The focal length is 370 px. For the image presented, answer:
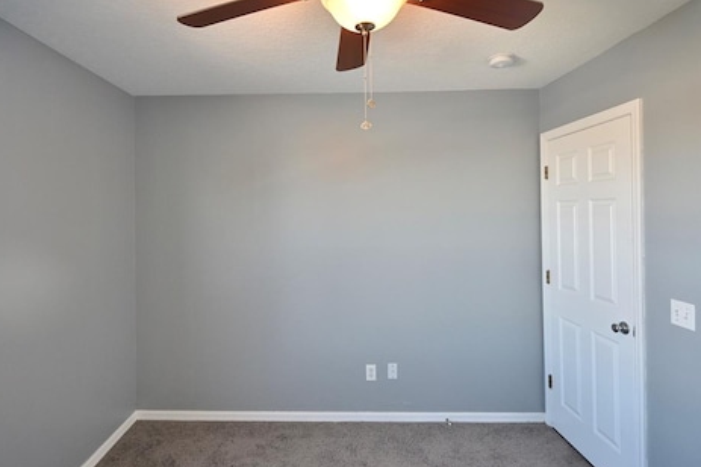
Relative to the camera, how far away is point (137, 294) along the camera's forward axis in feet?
8.96

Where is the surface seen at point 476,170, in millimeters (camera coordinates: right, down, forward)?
(923, -484, 2834)

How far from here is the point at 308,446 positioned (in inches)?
100

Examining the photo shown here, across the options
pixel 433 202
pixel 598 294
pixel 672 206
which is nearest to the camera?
pixel 672 206

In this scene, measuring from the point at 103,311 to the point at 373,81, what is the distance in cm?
240

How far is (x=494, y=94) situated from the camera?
2795 mm

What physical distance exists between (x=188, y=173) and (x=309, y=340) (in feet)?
5.19

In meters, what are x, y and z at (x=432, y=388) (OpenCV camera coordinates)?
(0.59, 1.15, 2.90)

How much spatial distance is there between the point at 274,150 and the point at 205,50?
94 centimetres

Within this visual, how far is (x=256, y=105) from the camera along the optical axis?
2.71 meters

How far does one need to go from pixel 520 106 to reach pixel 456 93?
0.48 metres

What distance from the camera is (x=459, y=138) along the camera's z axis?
9.25ft

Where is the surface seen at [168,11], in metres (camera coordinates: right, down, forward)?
(-0.80, -0.98, 1.49)

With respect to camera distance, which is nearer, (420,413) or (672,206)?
(672,206)

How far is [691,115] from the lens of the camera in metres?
1.72

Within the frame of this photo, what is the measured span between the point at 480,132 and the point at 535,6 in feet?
5.74

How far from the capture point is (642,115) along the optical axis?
6.42 feet

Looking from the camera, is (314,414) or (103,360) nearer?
(103,360)

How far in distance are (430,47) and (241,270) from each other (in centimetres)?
198

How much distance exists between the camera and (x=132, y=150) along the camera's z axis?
8.69 feet

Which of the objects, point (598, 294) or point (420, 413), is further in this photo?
point (420, 413)

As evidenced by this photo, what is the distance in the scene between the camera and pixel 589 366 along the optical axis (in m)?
2.45

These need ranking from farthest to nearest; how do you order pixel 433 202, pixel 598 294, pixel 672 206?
1. pixel 433 202
2. pixel 598 294
3. pixel 672 206
